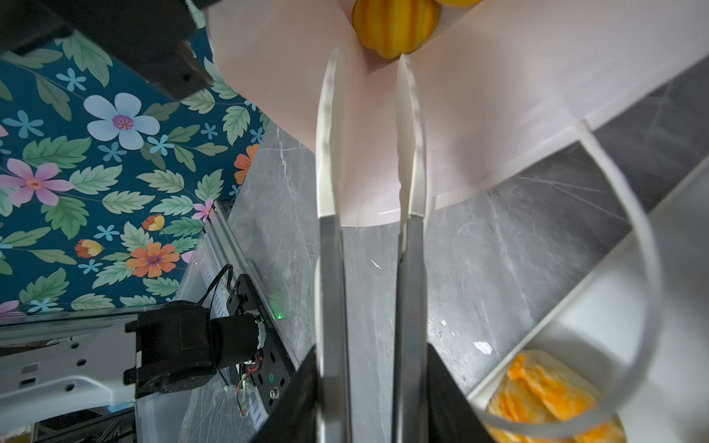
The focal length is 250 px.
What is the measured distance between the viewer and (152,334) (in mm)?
265

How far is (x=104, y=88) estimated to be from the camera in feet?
1.248

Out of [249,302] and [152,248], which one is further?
[152,248]

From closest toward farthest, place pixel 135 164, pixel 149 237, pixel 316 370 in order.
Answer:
pixel 316 370, pixel 135 164, pixel 149 237

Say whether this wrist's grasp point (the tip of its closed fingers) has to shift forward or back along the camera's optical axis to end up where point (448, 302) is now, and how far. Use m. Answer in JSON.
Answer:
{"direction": "forward", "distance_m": 0.135}

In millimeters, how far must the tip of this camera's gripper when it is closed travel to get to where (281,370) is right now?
308

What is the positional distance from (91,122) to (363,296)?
502 millimetres

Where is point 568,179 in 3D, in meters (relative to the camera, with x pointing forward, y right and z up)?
(0.189, 0.151, 0.025)

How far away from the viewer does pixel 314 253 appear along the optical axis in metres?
0.349

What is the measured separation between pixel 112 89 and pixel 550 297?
0.623 metres

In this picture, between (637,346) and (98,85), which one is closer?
(637,346)

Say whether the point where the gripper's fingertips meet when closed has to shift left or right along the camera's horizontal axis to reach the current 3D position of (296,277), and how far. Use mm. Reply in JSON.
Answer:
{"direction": "left", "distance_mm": 107}

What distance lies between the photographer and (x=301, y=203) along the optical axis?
385 mm

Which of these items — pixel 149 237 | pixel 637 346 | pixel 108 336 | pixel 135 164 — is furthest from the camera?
pixel 149 237

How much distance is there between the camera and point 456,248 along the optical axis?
0.233 metres

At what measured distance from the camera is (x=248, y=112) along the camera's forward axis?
0.533m

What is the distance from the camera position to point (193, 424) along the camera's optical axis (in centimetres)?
46.5

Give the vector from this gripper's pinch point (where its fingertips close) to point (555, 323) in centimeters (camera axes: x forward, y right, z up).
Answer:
(8.3, 13.3, -2.3)

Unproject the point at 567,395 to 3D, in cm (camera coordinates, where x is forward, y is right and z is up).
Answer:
(14.1, 11.2, -9.7)

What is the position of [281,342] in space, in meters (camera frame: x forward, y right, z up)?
(0.359, -0.129, -0.174)

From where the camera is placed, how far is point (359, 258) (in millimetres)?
299

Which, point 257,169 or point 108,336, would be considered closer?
point 108,336

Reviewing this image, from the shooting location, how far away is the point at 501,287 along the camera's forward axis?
0.206m

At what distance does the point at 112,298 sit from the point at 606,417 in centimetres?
81.1

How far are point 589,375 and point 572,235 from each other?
88 millimetres

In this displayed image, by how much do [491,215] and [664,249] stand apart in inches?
4.01

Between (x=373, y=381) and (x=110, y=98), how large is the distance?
0.551 metres
